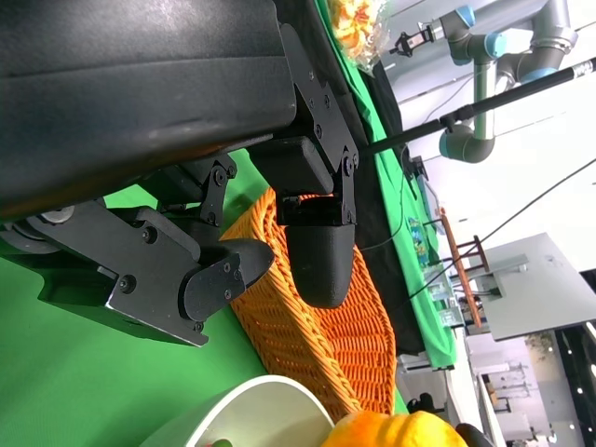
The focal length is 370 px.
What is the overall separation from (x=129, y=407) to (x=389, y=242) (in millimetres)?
750

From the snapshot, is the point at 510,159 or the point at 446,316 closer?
the point at 446,316

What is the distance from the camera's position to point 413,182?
1.340 meters

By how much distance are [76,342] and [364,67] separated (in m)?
0.855

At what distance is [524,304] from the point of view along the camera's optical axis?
132.0 cm

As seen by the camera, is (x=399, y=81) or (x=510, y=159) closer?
(x=399, y=81)

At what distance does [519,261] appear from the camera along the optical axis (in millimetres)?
1458

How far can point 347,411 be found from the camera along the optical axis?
12.01 inches

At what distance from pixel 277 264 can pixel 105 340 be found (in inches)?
4.96

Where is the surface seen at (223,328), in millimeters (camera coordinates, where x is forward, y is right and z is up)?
(326, -73, -93)

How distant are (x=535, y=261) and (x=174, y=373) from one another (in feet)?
5.147

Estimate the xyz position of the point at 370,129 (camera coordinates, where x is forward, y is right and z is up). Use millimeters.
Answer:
(843, 151, 218)

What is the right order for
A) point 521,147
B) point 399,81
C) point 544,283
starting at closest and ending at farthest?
point 544,283 → point 399,81 → point 521,147

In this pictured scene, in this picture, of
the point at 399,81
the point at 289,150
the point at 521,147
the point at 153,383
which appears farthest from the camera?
the point at 521,147

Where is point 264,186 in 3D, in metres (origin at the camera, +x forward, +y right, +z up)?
(0.468, -0.050, 0.048)

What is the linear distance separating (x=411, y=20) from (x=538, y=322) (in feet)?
4.312

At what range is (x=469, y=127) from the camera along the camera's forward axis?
137.8cm

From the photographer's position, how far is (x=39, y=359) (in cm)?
19.1

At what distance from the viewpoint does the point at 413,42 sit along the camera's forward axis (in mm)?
1212

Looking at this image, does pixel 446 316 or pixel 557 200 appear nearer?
pixel 446 316

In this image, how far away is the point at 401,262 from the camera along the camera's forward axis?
916mm

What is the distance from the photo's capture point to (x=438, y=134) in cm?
177.0
